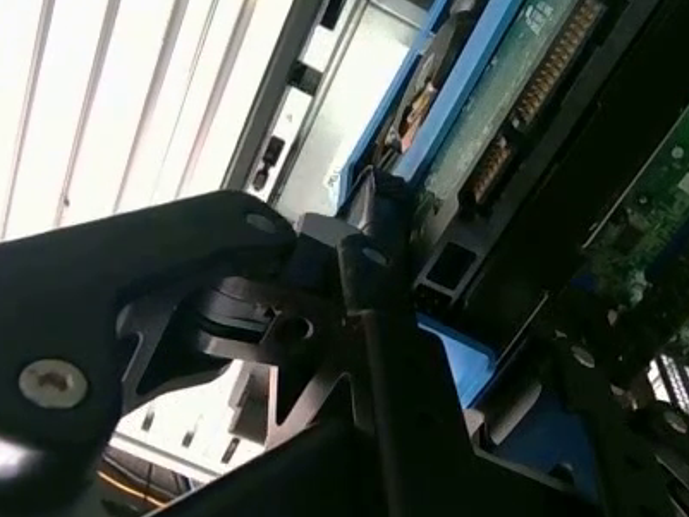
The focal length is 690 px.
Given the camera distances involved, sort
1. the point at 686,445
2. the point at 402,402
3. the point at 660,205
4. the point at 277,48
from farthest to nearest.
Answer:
the point at 660,205, the point at 277,48, the point at 686,445, the point at 402,402

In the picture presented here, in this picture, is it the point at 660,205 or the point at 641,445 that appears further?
the point at 660,205

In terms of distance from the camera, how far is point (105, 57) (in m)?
0.474

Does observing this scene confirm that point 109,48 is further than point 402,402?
Yes

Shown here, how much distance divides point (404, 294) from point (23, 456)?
6.1cm

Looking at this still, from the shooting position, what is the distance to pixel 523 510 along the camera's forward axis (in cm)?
8.1

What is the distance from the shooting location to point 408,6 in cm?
27.2

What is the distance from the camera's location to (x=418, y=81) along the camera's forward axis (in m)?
0.193

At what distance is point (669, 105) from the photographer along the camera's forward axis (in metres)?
0.109

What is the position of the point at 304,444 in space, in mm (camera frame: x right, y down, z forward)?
(-5, 22, 80)

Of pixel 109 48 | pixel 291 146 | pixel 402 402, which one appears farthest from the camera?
pixel 109 48

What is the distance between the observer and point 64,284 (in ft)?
0.271

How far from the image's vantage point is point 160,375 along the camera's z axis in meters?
0.100

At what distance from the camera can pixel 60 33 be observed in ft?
1.547

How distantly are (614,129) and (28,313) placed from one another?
0.300 feet

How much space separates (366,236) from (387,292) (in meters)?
0.019

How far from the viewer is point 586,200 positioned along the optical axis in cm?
11.8

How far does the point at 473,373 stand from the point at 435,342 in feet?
0.115

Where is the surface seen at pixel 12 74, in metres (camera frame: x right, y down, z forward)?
(-0.229, -0.127, 0.492)

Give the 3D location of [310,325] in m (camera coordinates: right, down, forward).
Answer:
(-0.005, 0.011, 0.111)

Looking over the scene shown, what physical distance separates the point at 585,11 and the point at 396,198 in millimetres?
56

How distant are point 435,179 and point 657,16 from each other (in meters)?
0.053

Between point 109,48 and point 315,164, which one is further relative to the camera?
point 109,48
